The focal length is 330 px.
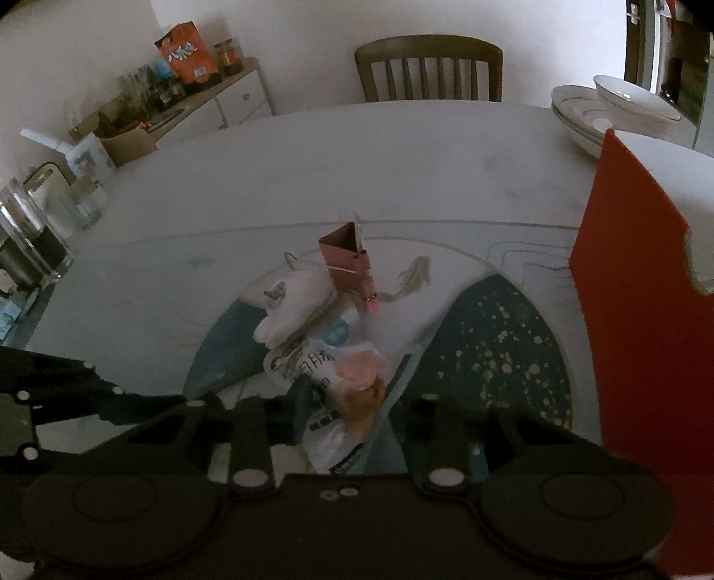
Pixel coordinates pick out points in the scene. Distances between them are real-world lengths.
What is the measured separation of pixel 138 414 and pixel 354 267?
151 millimetres

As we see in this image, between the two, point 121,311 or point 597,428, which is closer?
point 597,428

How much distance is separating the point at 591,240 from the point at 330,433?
0.609 ft

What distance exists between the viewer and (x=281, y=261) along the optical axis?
0.862ft

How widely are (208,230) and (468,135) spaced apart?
31.1 centimetres

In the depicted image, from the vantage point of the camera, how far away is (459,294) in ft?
0.683

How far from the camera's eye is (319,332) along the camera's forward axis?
172mm

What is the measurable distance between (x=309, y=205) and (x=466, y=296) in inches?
6.77

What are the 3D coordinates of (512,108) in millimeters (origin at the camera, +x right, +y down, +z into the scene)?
(234, -283, 374)

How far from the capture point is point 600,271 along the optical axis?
152mm

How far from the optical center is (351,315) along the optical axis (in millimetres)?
182

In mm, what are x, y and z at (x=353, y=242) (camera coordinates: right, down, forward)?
(2, -37, 191)

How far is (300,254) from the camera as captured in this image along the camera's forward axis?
0.861 feet

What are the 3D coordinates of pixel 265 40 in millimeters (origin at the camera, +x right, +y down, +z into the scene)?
(-287, -906, 843)

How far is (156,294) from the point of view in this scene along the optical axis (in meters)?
0.276

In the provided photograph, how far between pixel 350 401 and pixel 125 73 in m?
1.212

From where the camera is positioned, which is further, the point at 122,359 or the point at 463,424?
the point at 122,359

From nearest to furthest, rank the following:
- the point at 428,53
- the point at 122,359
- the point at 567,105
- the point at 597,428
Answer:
the point at 597,428, the point at 122,359, the point at 567,105, the point at 428,53

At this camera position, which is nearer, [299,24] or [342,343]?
[342,343]

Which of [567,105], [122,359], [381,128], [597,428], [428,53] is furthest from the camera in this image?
[428,53]

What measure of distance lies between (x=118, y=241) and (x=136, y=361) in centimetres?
23.8

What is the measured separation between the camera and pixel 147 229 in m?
0.361

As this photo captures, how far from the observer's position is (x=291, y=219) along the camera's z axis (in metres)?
0.295
